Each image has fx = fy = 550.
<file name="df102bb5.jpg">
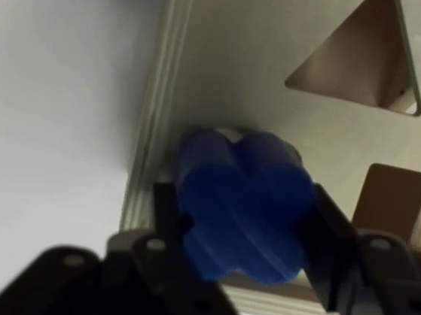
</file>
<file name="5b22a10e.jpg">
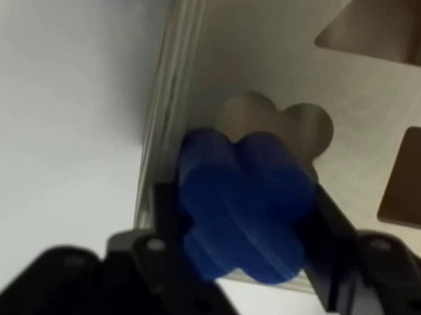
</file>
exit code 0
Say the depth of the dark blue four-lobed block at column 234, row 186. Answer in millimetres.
156 mm
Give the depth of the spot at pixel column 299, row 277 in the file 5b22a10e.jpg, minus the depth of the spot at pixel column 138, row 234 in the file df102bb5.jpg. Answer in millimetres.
49 mm
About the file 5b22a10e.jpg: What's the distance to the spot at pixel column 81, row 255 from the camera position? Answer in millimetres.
117 mm
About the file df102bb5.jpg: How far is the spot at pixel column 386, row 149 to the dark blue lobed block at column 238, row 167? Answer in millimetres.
65 mm
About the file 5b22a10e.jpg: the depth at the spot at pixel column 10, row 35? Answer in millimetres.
290 mm
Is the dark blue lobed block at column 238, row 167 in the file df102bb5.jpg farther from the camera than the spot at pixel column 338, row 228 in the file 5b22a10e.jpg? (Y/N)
Y
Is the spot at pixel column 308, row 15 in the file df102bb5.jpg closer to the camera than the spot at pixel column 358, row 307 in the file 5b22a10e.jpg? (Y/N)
N
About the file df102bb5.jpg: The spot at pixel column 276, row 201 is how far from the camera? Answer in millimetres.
156 mm
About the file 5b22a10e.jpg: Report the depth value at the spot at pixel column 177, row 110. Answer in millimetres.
177 mm
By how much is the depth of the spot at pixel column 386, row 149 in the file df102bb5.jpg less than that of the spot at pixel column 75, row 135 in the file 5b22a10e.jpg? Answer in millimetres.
109 mm
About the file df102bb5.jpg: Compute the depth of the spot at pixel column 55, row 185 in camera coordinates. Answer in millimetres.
325 mm
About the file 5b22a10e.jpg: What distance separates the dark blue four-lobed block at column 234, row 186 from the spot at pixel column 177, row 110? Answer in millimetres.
36 mm
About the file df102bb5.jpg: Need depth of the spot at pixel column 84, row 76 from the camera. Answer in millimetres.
309 mm
